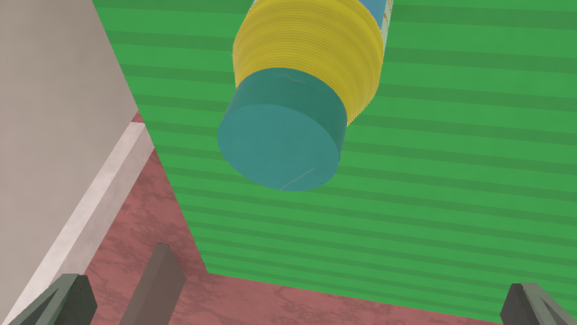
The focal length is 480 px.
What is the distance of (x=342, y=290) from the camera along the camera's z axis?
38.0 cm

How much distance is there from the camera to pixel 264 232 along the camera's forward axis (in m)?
0.34

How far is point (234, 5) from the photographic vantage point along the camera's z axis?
0.21m

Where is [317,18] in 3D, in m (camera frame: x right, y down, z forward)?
(0.007, -0.035, 0.119)

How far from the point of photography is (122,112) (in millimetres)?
551

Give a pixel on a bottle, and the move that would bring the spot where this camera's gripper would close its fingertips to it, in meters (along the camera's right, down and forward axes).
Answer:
(300, 87), offset (0.001, -0.045, 0.008)

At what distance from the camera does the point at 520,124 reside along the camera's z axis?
0.725 feet

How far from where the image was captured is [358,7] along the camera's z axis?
0.413 ft

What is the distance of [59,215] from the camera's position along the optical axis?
0.47 metres

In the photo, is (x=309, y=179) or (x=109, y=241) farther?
(x=109, y=241)

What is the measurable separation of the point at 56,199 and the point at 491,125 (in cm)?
39.6

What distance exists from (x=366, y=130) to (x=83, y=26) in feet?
1.14

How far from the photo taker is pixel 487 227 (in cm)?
28.2

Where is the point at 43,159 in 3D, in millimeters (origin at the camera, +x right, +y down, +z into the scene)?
(-221, -3, 437)

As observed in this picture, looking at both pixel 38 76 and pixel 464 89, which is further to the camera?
pixel 38 76

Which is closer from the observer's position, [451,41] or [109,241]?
[451,41]

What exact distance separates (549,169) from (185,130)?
19.3cm

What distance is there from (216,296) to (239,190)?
2.06 m
